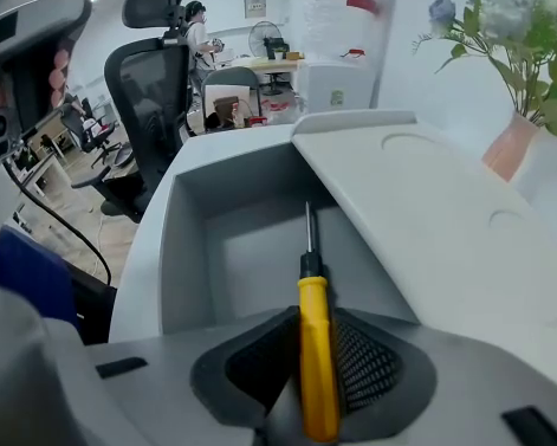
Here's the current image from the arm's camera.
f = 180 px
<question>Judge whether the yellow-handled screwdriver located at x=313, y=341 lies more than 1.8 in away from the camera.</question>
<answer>Yes</answer>
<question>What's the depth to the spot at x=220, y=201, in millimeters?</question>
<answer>166 mm</answer>
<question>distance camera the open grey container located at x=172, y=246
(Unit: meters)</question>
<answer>0.109 m</answer>
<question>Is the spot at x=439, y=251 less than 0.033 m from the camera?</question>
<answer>No</answer>
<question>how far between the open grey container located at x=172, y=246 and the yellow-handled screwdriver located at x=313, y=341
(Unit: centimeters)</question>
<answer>10.6 cm</answer>
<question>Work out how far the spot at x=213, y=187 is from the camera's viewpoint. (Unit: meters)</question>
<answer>0.154 m</answer>
